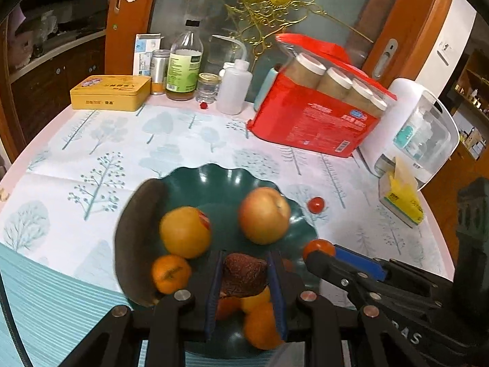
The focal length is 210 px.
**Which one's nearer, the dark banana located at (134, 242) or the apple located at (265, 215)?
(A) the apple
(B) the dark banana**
(B)

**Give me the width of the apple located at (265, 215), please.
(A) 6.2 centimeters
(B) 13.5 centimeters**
(A)

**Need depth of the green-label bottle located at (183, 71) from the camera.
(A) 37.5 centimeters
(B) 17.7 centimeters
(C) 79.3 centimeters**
(A)

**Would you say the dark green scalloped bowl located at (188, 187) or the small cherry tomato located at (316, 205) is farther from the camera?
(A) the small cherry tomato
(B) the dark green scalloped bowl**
(A)

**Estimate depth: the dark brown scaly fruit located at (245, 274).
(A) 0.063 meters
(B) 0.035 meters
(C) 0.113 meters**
(C)

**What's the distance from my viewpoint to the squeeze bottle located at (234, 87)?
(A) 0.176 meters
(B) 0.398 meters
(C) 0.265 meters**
(B)

